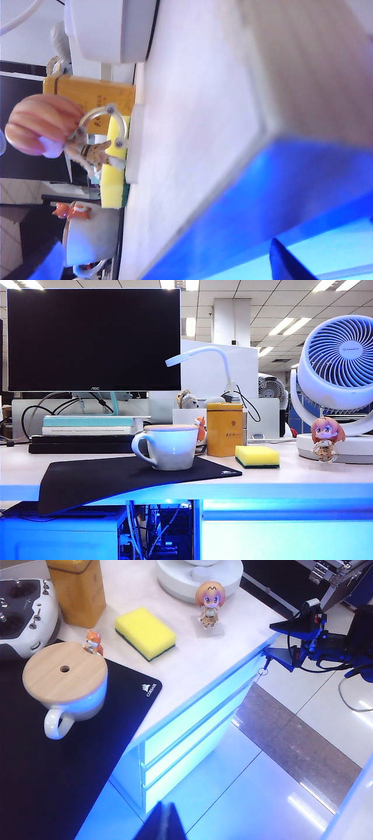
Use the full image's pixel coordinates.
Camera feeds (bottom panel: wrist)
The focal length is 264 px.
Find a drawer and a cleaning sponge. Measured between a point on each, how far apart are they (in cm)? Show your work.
Drawer: pixel (198, 710), depth ≈ 55.4 cm
Cleaning sponge: pixel (144, 632), depth ≈ 48.5 cm
Difference across the image ≈ 17.6 cm
Depth difference = 55.4 - 48.5 = 6.9 cm
Total distance = √(difference across the image² + depth difference²) = √(17.6² + 6.9²) = 18.9 cm
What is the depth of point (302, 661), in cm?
60.8
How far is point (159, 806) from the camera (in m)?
1.06
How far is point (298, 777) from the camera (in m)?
1.22
